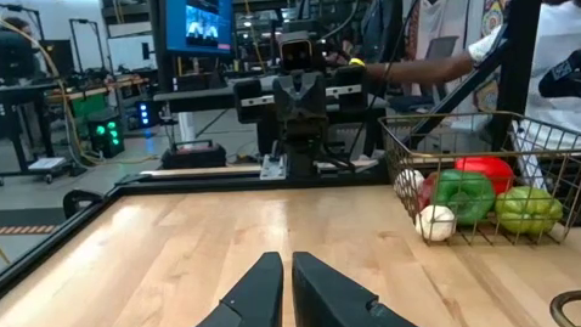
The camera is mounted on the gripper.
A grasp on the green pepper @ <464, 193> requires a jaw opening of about 7.5 cm.
